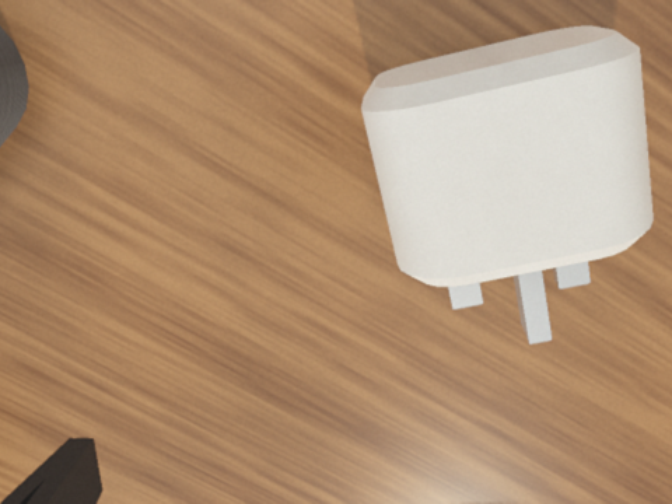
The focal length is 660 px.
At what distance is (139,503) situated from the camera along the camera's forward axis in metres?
0.175

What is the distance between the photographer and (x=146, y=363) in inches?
6.24

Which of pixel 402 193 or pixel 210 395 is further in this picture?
pixel 210 395

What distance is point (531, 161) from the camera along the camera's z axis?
0.324 ft

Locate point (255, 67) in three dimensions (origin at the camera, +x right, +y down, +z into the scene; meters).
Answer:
(-0.016, -0.036, 0.131)

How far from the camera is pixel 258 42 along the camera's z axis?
129 millimetres

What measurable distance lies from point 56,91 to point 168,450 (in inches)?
3.51

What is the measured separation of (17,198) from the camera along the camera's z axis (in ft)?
0.477

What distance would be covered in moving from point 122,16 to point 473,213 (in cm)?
7.9

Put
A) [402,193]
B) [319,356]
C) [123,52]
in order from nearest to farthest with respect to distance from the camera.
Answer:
[402,193] < [123,52] < [319,356]

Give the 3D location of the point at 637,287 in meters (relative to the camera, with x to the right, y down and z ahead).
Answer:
(0.066, 0.008, 0.142)

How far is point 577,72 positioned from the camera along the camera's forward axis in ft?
0.307

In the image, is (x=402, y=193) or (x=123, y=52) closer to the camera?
(x=402, y=193)

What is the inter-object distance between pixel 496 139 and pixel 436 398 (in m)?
0.078

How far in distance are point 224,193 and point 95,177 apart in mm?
27

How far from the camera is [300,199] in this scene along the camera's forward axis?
0.461 ft

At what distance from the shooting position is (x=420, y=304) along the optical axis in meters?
0.148
